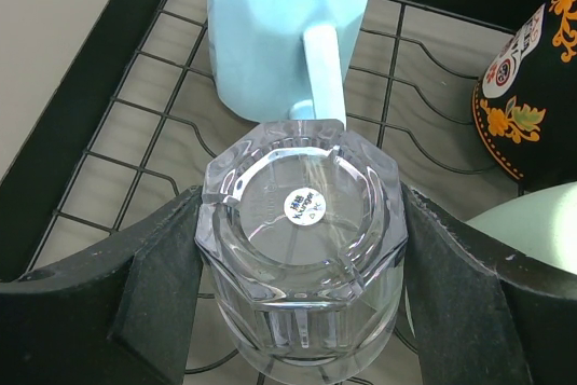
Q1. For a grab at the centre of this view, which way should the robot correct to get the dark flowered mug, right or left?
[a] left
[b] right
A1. [b] right

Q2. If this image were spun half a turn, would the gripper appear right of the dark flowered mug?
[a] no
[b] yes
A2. [b] yes

